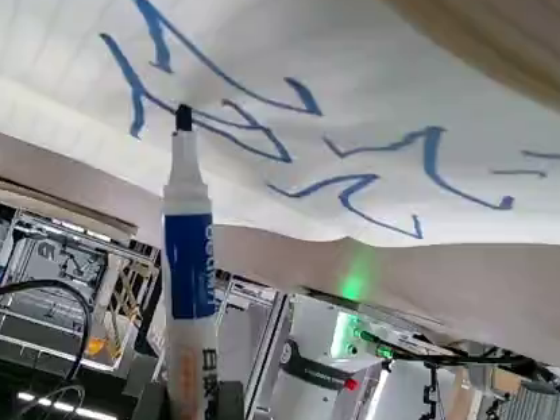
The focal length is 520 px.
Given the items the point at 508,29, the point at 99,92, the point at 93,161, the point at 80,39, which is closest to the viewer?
the point at 508,29

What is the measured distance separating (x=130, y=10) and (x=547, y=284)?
0.215 m

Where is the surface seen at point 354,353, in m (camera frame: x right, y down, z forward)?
(0.120, 0.236, 0.872)

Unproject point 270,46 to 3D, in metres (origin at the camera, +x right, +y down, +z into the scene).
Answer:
(-0.002, -0.030, 0.095)

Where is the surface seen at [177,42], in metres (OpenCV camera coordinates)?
(-0.021, -0.034, 0.104)

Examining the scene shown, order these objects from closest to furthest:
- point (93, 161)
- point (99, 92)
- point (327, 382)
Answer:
point (99, 92), point (93, 161), point (327, 382)

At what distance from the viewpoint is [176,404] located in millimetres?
130

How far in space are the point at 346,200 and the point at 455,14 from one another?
0.108 m

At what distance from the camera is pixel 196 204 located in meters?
0.127

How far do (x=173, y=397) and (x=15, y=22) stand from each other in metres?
0.099

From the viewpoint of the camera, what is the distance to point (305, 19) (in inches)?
3.31

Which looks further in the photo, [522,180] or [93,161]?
[93,161]

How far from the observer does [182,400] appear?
12.9cm

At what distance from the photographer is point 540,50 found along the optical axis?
0.250 ft

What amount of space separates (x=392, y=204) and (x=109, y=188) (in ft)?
1.046

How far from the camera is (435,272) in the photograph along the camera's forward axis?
30.9 cm

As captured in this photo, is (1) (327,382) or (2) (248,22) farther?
(1) (327,382)

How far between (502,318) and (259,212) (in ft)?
0.818

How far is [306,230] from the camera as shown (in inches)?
9.66

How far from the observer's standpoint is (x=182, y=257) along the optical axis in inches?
4.98

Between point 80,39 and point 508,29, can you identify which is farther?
point 80,39

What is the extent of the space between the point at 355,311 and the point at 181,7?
790 mm

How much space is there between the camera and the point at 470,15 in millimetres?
73
